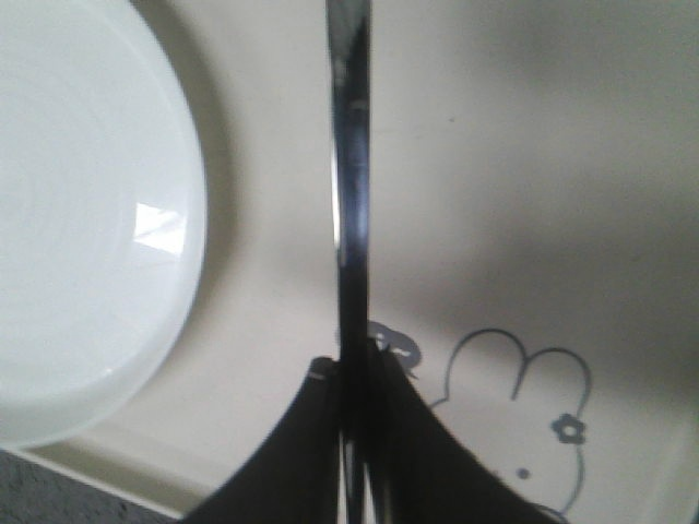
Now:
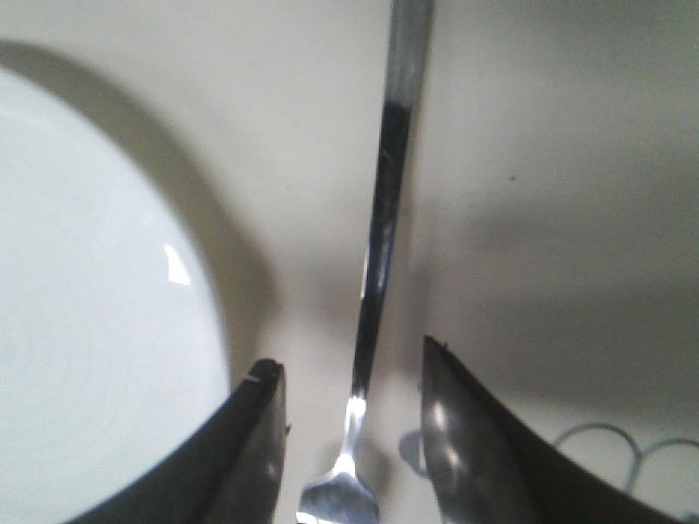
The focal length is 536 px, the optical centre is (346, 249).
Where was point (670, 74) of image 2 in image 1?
[580, 51]
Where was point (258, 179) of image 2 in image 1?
[243, 88]
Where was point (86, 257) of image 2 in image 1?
[83, 133]
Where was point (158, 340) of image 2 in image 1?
[136, 215]
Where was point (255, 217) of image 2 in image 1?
[236, 120]
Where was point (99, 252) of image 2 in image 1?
[96, 131]
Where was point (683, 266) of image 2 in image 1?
[570, 208]
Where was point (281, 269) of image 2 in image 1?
[251, 168]
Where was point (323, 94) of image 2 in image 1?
[309, 24]
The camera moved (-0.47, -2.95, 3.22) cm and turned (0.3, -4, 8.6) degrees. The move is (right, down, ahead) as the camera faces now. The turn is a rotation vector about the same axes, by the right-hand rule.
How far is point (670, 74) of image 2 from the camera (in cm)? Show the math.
Match in image 1: (580, 51)
Lens distortion: small
Corrected for the turn = (580, 51) rotated by (-0.3, 4, -8.6) degrees = (592, 11)
Parallax in x = 592 - 670 = -78 px
Pixels from centre = 592 - 346 = 246 px
Depth = (focal length * move right - pixels from centre * move ahead) / parallax = (536 * (-0.47) - 246 * 3.22) / (-78) = (-251.92 - 792.12) / (-78) = -1044.04 / (-78) = 13.4 cm
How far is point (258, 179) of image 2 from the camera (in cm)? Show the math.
Match in image 1: (243, 88)
Lens distortion: small
Corrected for the turn = (243, 88) rotated by (-0.3, 4, -8.6) degrees = (259, 107)
Parallax in y = 107 - 179 = -72 px
Pixels from centre = 107 - 249 = -142 px
Depth = (focal length * move down - pixels from centre * move ahead) / parallax = (536 * (-2.95) - (-142) * 3.22) / (-72) = (-1581.2 - (-457.24)) / (-72) = -1123.96 / (-72) = 15.6 cm
